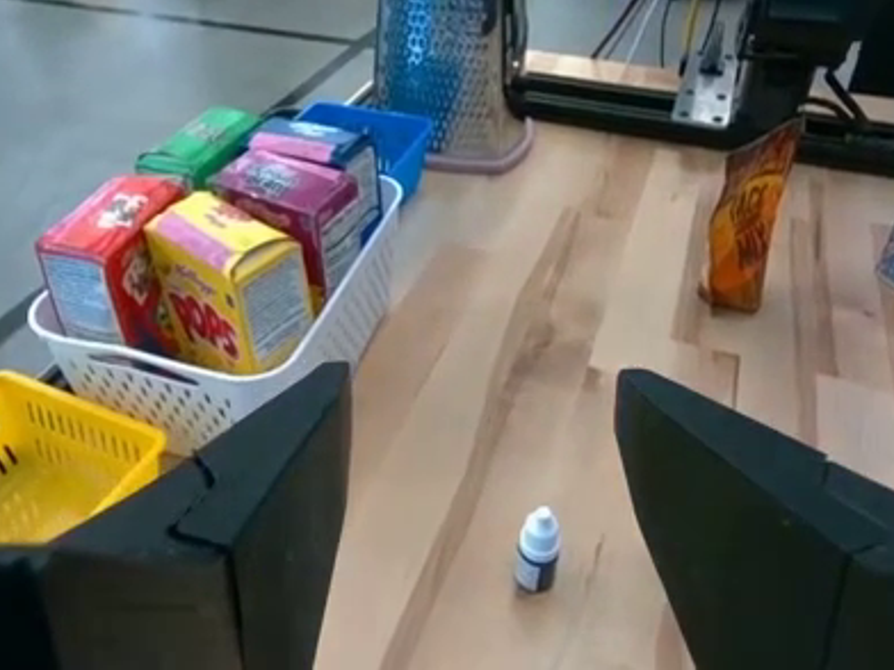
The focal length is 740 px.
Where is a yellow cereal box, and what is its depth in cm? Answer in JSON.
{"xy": [226, 260], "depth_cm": 32.0}
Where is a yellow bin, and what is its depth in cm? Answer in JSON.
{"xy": [26, 461], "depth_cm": 39.3}
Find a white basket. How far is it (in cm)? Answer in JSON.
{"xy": [192, 399], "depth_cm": 35.2}
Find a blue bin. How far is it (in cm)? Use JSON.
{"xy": [400, 133], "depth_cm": 61.4}
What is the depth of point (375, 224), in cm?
45.2
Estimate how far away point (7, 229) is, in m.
2.108
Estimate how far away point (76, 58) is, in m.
3.116
